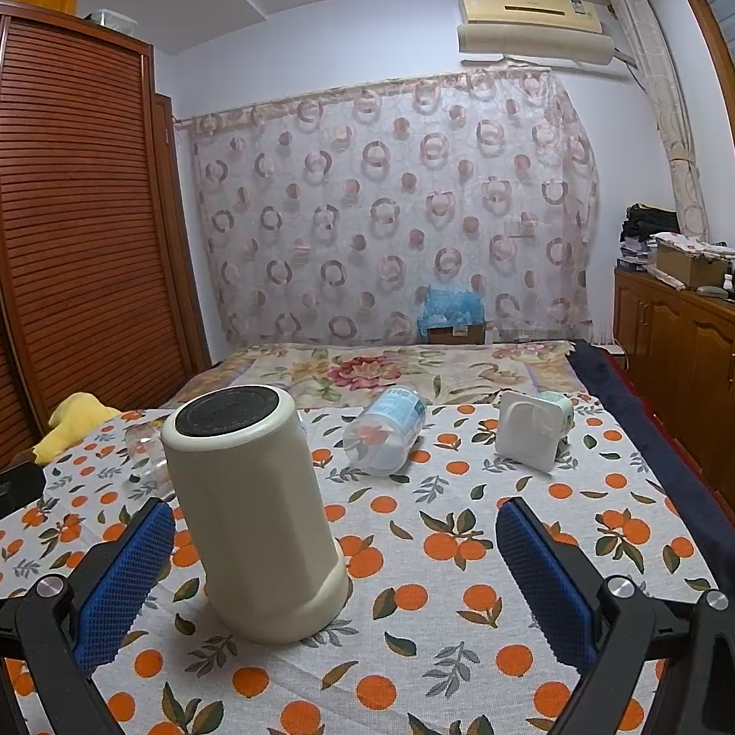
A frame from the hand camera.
What's the biggest dimension of the plastic bottle at (378, 439)?
Around 9.1 cm.

In this image, is the plastic bottle at (378, 439) narrower than 9 cm? (yes/no)
Yes.

How far do you reckon the plastic bottle at (378, 439) is from the orange-print cloth at (436, 684)?
Around 20.7 cm.

